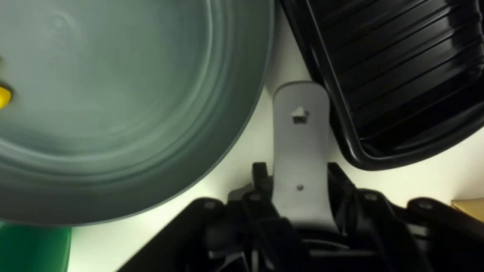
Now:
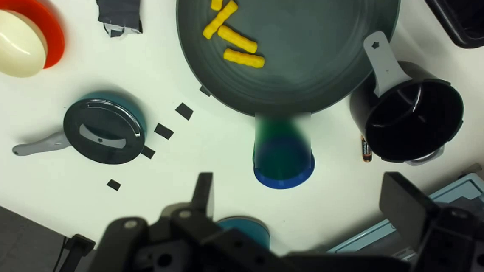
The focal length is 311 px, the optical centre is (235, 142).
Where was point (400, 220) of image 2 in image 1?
on the gripper
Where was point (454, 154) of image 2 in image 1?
out of view
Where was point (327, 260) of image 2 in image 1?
on the gripper
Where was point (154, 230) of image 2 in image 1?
on the gripper
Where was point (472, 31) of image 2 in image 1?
[368, 143]
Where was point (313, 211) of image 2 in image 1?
out of view
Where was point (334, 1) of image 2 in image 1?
[163, 28]
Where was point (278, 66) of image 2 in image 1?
[44, 118]
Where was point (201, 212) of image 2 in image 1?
on the gripper
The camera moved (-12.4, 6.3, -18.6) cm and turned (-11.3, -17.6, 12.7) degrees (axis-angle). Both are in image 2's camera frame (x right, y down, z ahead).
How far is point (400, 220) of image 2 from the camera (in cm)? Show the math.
In image 1: it moves with the camera, so can't triangulate
Estimated depth: about 13.9 cm
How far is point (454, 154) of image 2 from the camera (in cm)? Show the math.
In image 1: out of view, so can't triangulate
Estimated depth: about 51.0 cm
